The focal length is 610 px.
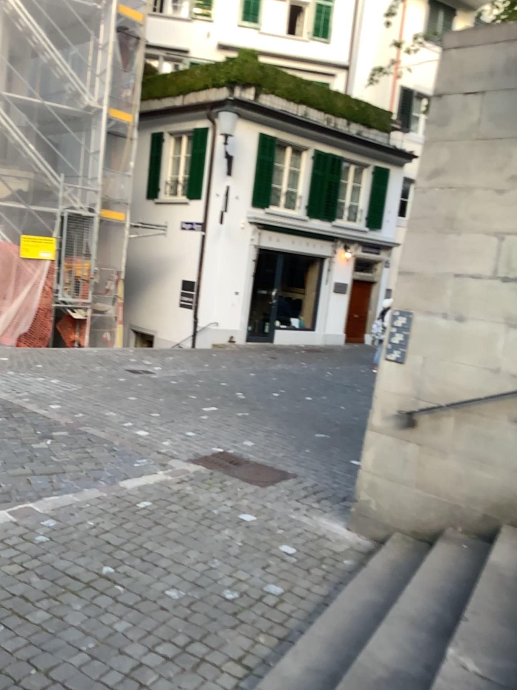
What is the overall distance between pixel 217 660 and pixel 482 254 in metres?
2.77

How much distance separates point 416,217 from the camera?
13.6 feet

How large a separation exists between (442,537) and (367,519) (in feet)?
1.86

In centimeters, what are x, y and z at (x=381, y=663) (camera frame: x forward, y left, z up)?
(248, -50, -128)

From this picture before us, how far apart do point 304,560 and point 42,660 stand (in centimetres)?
175

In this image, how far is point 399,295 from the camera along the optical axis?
4203mm

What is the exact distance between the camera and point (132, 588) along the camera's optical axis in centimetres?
327

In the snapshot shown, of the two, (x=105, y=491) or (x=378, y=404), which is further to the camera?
(x=105, y=491)

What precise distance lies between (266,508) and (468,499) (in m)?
1.54

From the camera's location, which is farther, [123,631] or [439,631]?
[123,631]

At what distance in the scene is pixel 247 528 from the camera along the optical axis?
4282 mm

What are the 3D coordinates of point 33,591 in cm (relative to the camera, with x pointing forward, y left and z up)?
(315, 115, -126)

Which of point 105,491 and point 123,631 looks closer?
point 123,631

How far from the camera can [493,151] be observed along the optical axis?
379 centimetres

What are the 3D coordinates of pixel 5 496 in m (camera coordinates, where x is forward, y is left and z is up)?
(4.45, 1.85, -1.10)

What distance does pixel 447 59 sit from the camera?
3.96m

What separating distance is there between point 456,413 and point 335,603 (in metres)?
1.45

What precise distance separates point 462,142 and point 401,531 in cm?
261

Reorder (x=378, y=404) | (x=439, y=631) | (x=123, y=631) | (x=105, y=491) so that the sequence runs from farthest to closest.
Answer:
(x=105, y=491) > (x=378, y=404) > (x=123, y=631) > (x=439, y=631)

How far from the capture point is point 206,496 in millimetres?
4840

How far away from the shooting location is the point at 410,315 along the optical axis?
13.7ft

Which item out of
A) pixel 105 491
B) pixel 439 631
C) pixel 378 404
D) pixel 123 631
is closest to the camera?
pixel 439 631

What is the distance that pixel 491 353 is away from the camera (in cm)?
381
